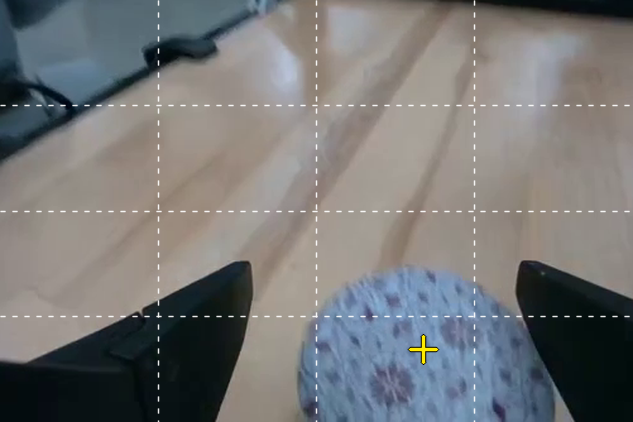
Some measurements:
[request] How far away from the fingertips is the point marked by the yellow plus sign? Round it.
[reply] 2 cm
